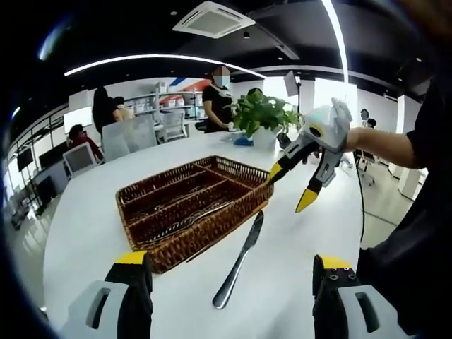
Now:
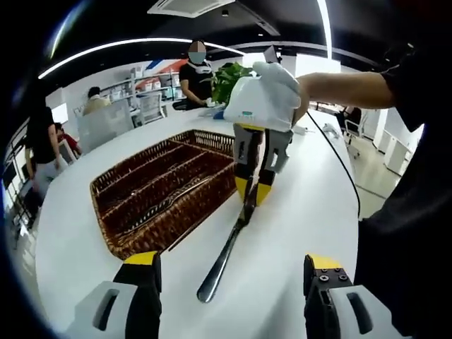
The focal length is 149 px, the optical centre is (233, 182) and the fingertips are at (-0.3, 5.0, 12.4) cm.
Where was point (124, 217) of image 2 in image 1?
[148, 229]
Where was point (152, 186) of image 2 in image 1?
[176, 205]
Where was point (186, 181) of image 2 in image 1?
[207, 204]
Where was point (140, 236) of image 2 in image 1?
[165, 247]
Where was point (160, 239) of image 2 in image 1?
[181, 251]
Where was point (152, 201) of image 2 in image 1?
[175, 218]
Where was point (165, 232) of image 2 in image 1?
[186, 246]
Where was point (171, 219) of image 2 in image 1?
[193, 236]
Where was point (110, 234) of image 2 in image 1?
[134, 240]
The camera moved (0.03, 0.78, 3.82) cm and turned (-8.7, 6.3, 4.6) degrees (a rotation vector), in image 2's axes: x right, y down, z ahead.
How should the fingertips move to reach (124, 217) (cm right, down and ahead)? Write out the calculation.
Same point in image 1: (148, 229)
Lens distortion: too large to triangulate
Depth by eye ≈ 19.1 cm
Right of the camera ≈ -17.8 cm
Down from the camera ≈ 5.8 cm
From the fingertips = (right, down, depth) − fingertips = (-17.8, 5.8, 19.1) − (-0.3, 5.0, 12.4) = (-17.5, 0.8, 6.7) cm
Is that point where the fingertips would close? no
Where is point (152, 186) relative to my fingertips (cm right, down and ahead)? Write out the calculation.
Same point in image 1: (176, 205)
Lens distortion: too large to triangulate
Depth by eye ≈ 22.6 cm
Right of the camera ≈ -13.8 cm
Down from the camera ≈ 0.8 cm
From the fingertips = (right, down, depth) − fingertips = (-13.8, 0.8, 22.6) − (-0.3, 5.0, 12.4) = (-13.5, -4.2, 10.2) cm
Is that point where the fingertips would close? no
